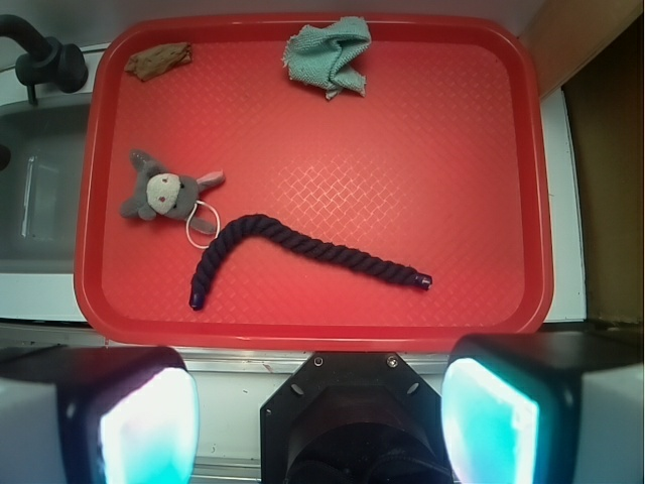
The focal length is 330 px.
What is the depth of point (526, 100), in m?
0.292
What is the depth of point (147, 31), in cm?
31.5
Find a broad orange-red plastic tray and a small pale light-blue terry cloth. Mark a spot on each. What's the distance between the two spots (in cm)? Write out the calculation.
Broad orange-red plastic tray: pixel (422, 130), depth ≈ 30.5 cm
Small pale light-blue terry cloth: pixel (327, 54), depth ≈ 29.5 cm
Gap across the image ≈ 11.1 cm
Depth gap = 30.5 - 29.5 = 1.0 cm
Distance = sqrt(gap across the image^2 + depth gap^2) = sqrt(11.1^2 + 1.0^2) = 11.1 cm
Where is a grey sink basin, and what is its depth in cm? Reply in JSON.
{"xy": [40, 192], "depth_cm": 33.1}
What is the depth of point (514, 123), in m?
0.305
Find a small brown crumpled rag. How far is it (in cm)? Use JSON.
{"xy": [158, 61], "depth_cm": 31.7}
